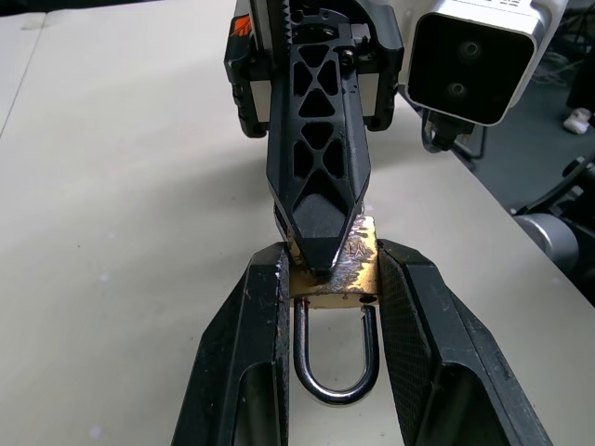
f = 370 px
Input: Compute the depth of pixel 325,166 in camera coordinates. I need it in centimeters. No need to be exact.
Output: 10
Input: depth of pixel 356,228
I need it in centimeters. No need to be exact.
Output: 9
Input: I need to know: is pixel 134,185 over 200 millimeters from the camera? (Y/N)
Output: Y.
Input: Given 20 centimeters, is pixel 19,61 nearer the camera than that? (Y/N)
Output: N.
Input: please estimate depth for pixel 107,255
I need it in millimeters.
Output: 238
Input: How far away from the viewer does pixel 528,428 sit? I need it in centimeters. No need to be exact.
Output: 5
